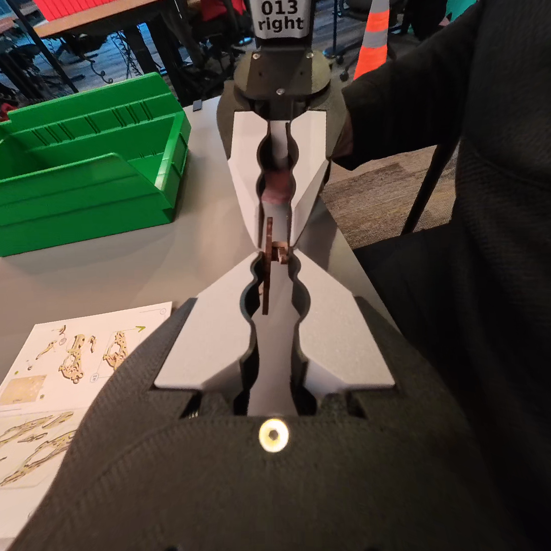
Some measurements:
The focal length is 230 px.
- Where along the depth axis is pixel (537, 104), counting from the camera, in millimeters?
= 132
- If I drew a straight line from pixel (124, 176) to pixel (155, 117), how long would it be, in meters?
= 0.203
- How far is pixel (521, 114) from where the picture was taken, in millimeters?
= 140
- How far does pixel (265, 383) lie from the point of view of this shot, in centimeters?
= 18.4
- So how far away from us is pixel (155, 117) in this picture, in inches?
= 14.5
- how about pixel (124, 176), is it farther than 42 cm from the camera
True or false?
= False.
